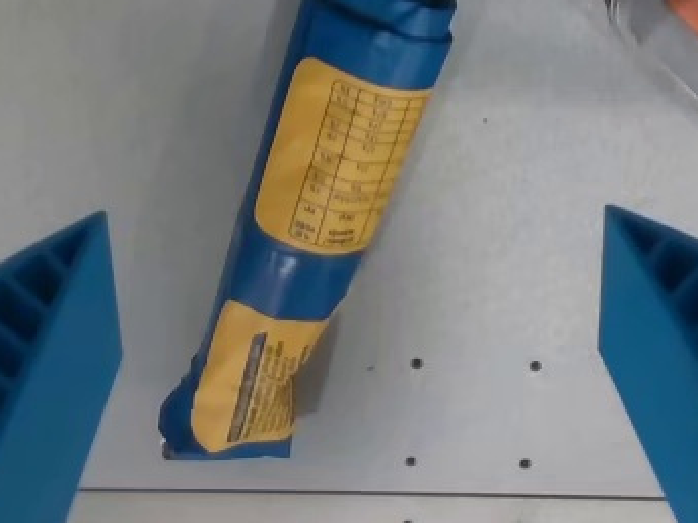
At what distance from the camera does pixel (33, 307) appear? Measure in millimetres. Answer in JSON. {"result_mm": 130}
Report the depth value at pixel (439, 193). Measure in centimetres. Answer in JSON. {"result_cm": 34.6}
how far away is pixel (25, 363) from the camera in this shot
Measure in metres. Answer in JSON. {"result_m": 0.123}
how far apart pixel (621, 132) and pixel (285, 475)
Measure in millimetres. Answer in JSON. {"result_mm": 152}
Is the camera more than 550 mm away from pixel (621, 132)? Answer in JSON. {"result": false}
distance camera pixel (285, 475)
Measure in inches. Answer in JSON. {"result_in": 15.5}
